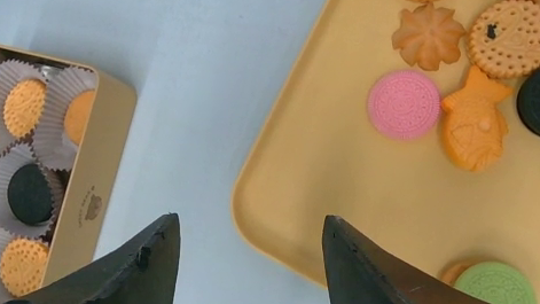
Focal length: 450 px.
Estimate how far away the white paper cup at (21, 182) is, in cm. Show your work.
Real size ≈ 6.3 cm
Endpoints: (8, 229), (31, 151)
Size in the image = √((31 - 8)² + (229 - 151)²) = 81 px
Depth = focal length · real size / size in the image = 450 · 6.3 / 81 = 35.0 cm
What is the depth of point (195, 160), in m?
0.326
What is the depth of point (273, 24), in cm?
31.9
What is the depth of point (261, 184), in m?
0.307
